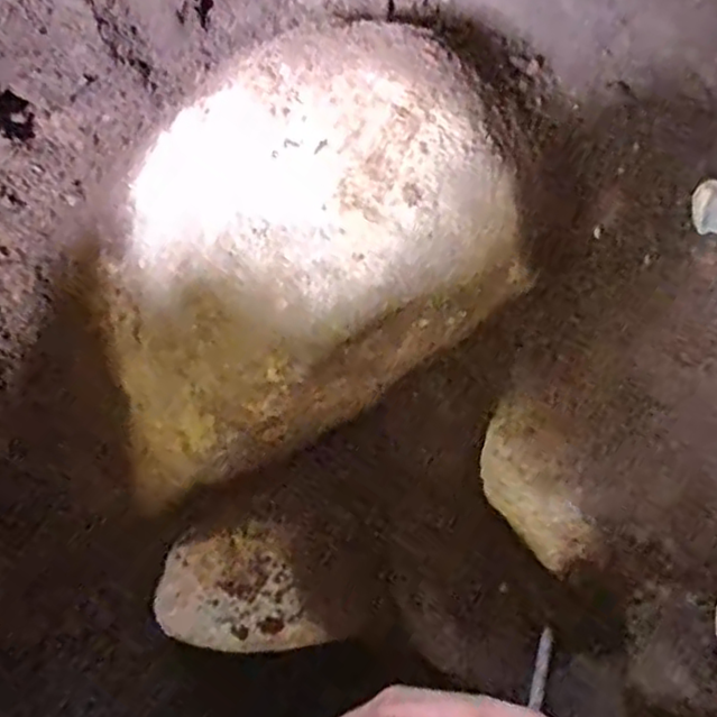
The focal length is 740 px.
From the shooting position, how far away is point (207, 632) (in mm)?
491

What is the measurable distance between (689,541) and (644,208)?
200 mm

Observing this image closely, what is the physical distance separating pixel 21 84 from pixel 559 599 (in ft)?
1.600

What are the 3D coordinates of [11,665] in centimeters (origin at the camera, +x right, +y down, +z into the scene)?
(-24.9, 22.0, 53.9)

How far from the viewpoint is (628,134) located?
1.536 feet

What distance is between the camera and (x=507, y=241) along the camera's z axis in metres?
0.407

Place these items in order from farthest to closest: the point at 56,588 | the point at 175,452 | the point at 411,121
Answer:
1. the point at 56,588
2. the point at 175,452
3. the point at 411,121

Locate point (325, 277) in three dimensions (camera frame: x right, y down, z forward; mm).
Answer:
(-17, -43, 388)

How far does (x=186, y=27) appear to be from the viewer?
49.2 centimetres

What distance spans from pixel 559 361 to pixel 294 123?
0.680 feet

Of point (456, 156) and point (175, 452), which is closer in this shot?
point (456, 156)

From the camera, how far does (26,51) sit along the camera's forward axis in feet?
1.507

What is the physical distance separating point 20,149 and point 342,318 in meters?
0.315

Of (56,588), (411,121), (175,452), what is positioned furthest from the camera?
(56,588)

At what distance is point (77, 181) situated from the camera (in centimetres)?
55.1

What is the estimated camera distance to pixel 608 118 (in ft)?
1.543

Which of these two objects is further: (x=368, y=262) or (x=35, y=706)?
(x=35, y=706)

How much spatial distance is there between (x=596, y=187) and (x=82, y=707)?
52.2 cm

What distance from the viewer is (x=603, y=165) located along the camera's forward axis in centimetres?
46.8

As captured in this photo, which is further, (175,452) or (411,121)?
(175,452)

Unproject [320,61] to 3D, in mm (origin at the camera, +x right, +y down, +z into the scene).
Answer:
(-21, -167, 415)

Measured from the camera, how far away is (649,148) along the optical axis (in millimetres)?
466

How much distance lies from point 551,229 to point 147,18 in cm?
29.1
